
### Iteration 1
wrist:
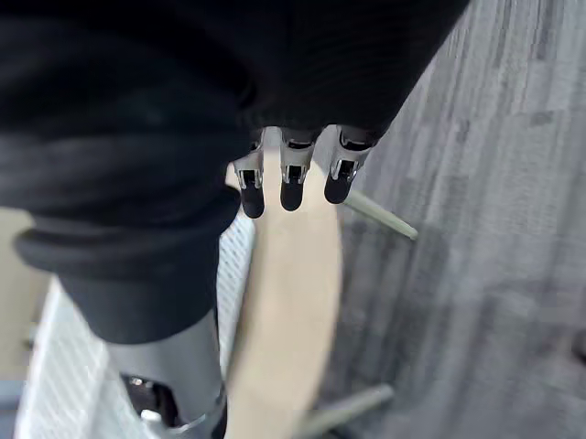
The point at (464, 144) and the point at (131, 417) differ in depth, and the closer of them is the point at (131, 417).
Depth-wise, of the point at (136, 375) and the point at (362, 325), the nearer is the point at (136, 375).

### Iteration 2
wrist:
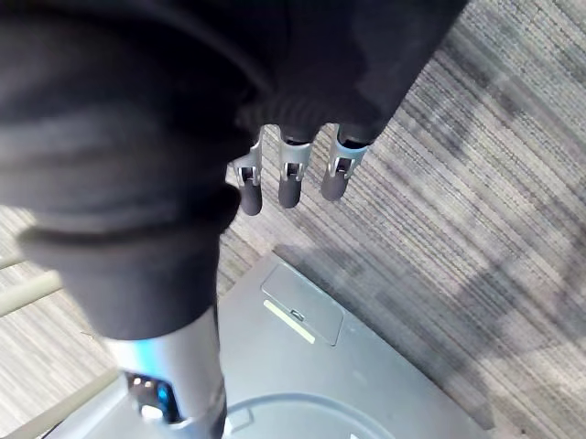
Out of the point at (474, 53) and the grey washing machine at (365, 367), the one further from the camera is the grey washing machine at (365, 367).
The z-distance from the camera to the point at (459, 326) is 49 centimetres.
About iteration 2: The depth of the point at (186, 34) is 4 centimetres.
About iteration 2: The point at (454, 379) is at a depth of 54 centimetres.
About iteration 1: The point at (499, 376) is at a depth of 51 centimetres.
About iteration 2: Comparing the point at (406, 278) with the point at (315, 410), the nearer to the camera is the point at (315, 410).
